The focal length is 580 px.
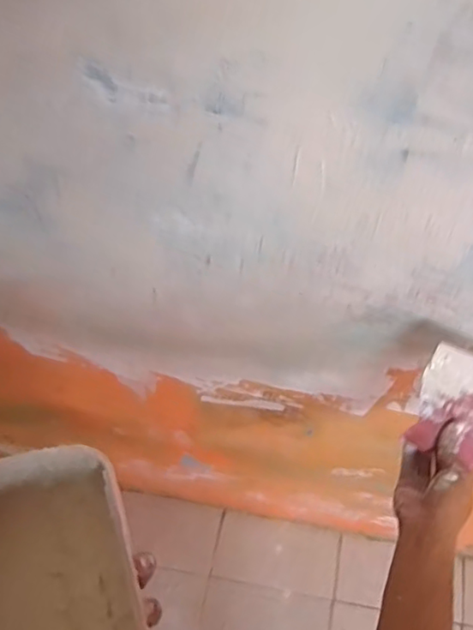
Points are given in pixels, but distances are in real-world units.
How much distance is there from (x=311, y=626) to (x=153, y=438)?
0.609m

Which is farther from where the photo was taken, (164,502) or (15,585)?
(164,502)

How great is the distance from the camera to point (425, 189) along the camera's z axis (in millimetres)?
448

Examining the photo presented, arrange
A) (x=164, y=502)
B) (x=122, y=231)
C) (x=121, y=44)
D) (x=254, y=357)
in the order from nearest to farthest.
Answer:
(x=121, y=44), (x=122, y=231), (x=254, y=357), (x=164, y=502)

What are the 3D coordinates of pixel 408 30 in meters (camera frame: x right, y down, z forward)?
(0.102, -0.167, 0.361)

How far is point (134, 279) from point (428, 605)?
0.417 m

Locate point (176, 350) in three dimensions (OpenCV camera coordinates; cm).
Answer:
(-7.6, 4.6, 74.1)

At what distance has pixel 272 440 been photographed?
951 millimetres

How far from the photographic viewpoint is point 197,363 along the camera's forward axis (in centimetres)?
76.7

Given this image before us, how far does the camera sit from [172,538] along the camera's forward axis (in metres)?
1.353

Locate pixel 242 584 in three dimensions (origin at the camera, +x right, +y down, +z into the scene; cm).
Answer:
(1.4, 63.1, 130.5)

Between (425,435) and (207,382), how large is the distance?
0.334 m

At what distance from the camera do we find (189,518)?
137.4cm

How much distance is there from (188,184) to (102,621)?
0.338 m

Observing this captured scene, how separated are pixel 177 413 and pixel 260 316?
1.167 ft

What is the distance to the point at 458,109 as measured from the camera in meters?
0.392

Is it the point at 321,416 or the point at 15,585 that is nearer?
the point at 15,585

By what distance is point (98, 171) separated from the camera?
0.514m

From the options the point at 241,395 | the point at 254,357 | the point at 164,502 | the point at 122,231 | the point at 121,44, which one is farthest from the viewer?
the point at 164,502

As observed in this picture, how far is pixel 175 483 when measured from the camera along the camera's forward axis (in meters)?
1.265

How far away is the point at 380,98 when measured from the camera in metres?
0.398

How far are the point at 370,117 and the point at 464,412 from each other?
30.3cm

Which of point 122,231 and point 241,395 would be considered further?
point 241,395
